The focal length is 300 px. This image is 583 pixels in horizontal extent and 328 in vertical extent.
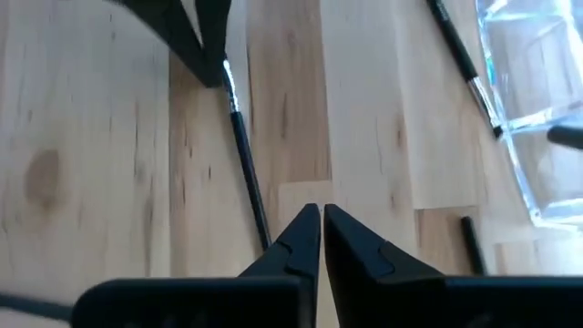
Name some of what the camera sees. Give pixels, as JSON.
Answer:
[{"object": "clear plastic holder", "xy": [537, 109]}]

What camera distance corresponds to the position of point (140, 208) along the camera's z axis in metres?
0.154

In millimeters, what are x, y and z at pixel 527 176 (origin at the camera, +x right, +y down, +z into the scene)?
(132, 7, 167)

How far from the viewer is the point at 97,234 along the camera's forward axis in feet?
0.496

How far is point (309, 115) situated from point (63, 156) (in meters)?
0.134

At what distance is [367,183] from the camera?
162 millimetres

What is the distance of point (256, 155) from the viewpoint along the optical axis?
161 mm

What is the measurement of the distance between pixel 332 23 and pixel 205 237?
14.2 centimetres

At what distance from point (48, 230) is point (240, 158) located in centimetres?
10.5

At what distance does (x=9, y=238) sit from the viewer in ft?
0.487

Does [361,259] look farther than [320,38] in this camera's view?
No

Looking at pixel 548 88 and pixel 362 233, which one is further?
pixel 548 88

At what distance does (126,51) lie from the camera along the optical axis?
0.165 m

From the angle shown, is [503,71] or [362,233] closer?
[362,233]

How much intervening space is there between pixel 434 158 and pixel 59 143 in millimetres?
205

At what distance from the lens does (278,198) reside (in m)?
0.159

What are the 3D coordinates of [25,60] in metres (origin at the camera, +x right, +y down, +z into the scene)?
(-0.150, -0.058, 0.161)

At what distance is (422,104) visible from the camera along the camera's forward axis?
17.0 cm
